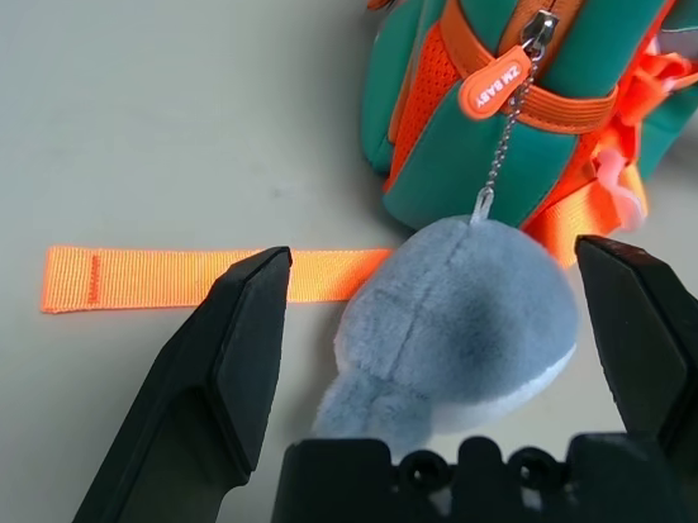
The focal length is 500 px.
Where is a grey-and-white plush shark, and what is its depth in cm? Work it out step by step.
Position in the image: (463, 314)
Edge pixels: (373, 277), (491, 419)
Size in pixels = √((491 − 373)² + (419 − 277)²) = 185 px
Actual size ≈ 6.4 cm
Depth = focal length × actual size ÷ size in pixels = 500 × 6.4 ÷ 185 = 17.3 cm
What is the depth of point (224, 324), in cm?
8.7
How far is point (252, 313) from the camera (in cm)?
9.6
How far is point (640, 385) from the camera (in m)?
0.10
